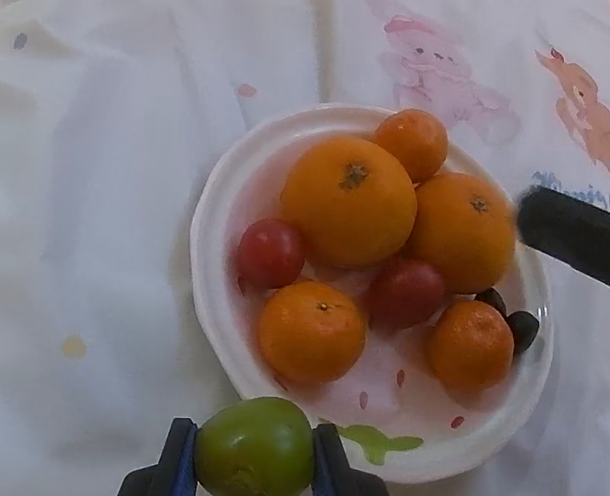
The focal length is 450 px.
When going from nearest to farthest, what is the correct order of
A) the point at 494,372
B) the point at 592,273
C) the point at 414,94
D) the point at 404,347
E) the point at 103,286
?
the point at 592,273 < the point at 103,286 < the point at 494,372 < the point at 404,347 < the point at 414,94

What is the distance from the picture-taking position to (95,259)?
0.585 ft

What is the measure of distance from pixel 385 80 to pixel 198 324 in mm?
208

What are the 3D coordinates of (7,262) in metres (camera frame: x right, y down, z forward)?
(-0.125, 0.002, 0.160)

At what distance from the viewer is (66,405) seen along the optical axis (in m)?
0.151

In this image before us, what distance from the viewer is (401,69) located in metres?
0.301

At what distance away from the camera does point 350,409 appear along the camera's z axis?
7.67 inches

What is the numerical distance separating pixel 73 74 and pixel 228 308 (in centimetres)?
14.9

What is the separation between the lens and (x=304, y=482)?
0.103 meters

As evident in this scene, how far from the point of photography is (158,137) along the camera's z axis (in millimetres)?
215

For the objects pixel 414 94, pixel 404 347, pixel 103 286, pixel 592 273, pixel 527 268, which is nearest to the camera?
pixel 592 273

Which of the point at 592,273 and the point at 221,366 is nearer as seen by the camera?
the point at 592,273

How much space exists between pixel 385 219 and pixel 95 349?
13.5 cm

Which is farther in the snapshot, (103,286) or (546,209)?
(103,286)

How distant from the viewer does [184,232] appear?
19.8 cm

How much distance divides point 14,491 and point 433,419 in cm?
19.2

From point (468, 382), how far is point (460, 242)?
6.6 cm

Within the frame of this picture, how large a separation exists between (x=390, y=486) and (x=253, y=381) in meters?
0.086

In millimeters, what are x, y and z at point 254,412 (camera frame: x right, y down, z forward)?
(-12, 41, 108)

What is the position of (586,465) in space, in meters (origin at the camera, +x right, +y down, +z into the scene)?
(0.176, 0.120, 0.210)

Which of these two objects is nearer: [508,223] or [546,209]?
[546,209]

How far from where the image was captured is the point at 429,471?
16.9cm

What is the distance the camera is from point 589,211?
11.1 cm
